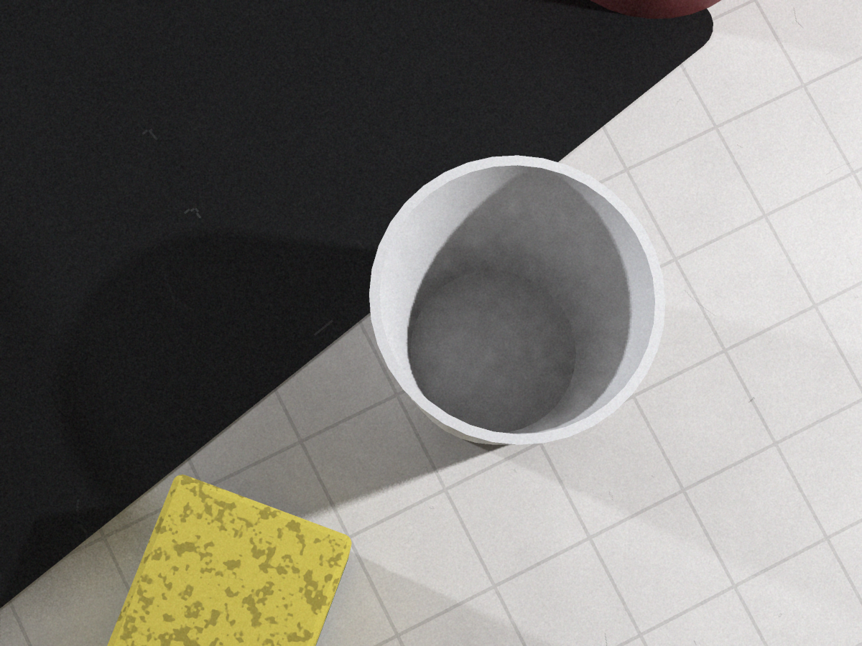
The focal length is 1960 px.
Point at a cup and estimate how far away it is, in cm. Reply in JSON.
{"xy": [516, 301], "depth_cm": 63.8}
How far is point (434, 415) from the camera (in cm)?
55.3
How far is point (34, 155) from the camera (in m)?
0.643
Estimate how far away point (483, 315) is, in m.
0.637
